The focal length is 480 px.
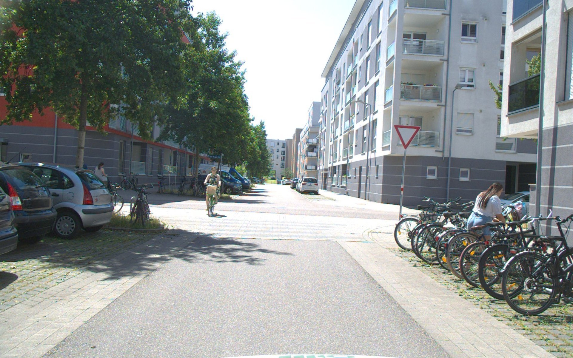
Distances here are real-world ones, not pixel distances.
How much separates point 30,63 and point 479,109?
2677 centimetres

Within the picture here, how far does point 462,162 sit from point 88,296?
28.6 metres

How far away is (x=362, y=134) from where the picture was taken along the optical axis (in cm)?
4148

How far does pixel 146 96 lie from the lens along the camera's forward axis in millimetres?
12646

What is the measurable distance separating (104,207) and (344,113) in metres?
44.3

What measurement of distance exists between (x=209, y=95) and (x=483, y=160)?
18.4 metres

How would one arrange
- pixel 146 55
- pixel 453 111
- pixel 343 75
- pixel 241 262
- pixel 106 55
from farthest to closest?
pixel 343 75 > pixel 453 111 > pixel 146 55 > pixel 106 55 > pixel 241 262

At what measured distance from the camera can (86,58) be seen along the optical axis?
12250 mm

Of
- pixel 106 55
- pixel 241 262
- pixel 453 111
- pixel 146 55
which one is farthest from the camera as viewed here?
pixel 453 111

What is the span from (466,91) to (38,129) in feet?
88.7

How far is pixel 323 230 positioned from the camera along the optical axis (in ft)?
48.0

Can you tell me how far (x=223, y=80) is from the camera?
108ft

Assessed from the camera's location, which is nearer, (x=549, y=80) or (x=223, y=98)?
(x=549, y=80)

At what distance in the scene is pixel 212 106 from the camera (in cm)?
3058

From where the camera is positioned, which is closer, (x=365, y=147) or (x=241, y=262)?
(x=241, y=262)

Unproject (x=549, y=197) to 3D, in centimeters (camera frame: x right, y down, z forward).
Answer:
(696, 55, 1296)

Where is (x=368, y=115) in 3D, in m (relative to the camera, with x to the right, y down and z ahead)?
(6.24, -4.71, 38.92)

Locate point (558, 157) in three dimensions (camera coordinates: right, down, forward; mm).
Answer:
(7032, -453, 12659)

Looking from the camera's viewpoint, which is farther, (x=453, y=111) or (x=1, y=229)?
(x=453, y=111)

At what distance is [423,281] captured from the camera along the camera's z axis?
24.5 feet

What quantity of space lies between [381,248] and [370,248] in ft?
0.86

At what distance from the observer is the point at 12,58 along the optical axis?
12.0 m

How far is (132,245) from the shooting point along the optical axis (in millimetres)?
10302
